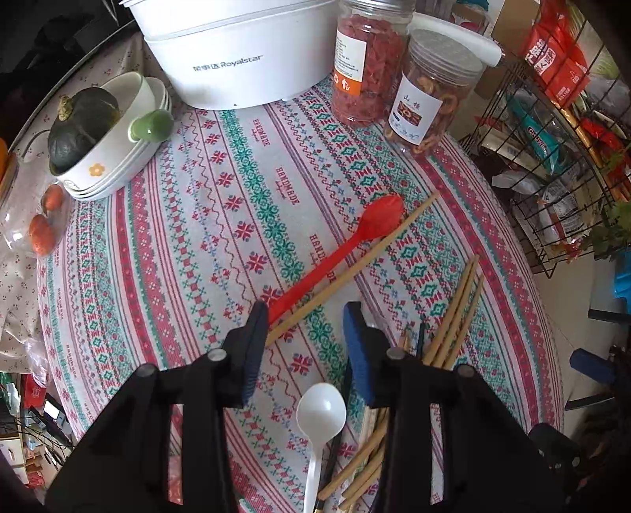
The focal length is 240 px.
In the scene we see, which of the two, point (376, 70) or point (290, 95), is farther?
point (290, 95)

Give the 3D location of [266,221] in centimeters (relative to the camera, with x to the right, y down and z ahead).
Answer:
(-3.2, -2.2, 19.8)

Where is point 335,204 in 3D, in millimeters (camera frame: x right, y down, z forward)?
(26, -37, 201)

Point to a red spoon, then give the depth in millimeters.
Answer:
(339, 256), 184 millimeters

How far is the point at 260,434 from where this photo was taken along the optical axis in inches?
5.87

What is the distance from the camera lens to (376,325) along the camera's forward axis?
17.3cm

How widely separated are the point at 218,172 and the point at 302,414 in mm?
220

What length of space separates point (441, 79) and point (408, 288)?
0.16 meters

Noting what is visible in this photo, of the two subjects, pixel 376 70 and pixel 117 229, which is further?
pixel 117 229

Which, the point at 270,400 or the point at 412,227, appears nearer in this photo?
the point at 270,400

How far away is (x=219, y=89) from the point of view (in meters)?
0.19

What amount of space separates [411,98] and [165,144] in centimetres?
25.7

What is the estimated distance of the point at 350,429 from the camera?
14.8 centimetres

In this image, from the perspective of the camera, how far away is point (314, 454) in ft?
0.45

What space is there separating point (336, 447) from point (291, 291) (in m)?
0.14

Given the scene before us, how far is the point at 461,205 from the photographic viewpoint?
0.20 m

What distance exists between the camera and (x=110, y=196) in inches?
8.44

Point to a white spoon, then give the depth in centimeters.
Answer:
[320, 418], 14.3 centimeters

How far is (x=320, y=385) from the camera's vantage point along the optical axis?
5.71 inches
